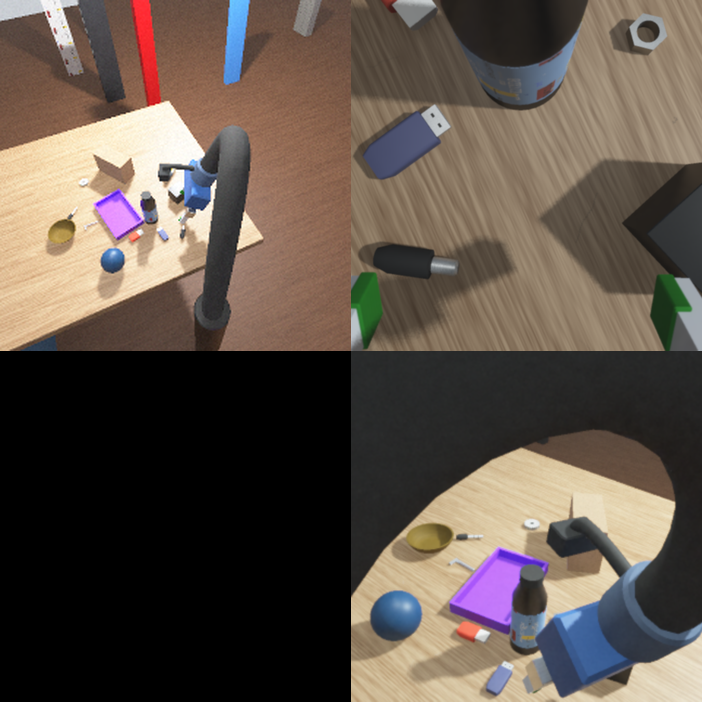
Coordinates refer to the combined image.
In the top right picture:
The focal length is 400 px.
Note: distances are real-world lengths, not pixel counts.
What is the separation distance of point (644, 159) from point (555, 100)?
0.175 ft

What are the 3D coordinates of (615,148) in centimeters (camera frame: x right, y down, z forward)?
(4.5, -1.4, 20.3)

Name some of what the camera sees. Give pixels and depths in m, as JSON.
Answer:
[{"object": "plug", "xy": [413, 262], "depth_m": 0.188}, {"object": "bottle", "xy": [517, 45], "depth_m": 0.112}, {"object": "nut", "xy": [649, 24], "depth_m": 0.199}, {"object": "block", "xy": [697, 232], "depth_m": 0.159}]

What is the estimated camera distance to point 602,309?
0.20m

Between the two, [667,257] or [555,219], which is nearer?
[667,257]

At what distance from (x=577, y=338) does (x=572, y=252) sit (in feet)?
0.14

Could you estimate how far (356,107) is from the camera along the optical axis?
20.4cm

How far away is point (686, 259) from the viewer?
0.16 metres

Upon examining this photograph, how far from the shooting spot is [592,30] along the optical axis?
204 millimetres

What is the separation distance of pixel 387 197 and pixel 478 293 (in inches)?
2.68

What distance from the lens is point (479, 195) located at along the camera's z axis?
0.20 m

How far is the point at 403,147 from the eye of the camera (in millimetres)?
194

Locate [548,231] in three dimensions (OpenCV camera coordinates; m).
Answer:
(0.011, 0.028, 0.202)

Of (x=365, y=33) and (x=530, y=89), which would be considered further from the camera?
(x=365, y=33)

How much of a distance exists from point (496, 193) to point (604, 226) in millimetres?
57

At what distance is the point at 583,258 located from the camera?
20.2cm

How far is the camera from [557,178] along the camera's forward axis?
0.20 m
